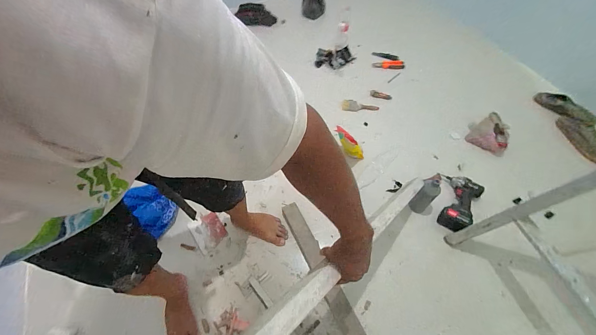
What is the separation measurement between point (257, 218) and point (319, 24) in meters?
1.444

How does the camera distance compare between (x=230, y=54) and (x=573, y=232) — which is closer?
(x=230, y=54)

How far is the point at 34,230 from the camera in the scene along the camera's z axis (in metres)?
0.219

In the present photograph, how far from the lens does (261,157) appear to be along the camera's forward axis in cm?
26.6

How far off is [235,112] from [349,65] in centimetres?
163.0

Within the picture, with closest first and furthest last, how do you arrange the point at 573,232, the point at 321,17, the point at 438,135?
the point at 573,232, the point at 438,135, the point at 321,17

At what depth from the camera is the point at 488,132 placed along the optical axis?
1.308 metres

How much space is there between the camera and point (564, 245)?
1.107 m

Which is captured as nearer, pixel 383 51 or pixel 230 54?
pixel 230 54

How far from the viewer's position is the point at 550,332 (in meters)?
0.941

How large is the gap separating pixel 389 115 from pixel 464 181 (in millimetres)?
515

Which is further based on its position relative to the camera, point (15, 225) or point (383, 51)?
point (383, 51)

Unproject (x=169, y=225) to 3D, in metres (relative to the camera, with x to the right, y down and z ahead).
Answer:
(-0.548, 0.247, 1.138)

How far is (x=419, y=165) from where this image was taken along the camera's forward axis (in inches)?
50.81

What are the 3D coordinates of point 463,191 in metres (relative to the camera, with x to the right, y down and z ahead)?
(0.725, 0.107, 1.168)

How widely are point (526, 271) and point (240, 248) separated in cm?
113.0

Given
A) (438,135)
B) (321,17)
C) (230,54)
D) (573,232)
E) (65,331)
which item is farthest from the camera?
(321,17)

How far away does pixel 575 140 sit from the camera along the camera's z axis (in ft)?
4.632

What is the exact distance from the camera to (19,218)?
19.3 cm

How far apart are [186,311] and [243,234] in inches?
13.49

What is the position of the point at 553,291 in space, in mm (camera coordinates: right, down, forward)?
(941, 455, 978)

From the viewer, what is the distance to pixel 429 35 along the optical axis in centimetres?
169.6

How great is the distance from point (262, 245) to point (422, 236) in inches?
26.84
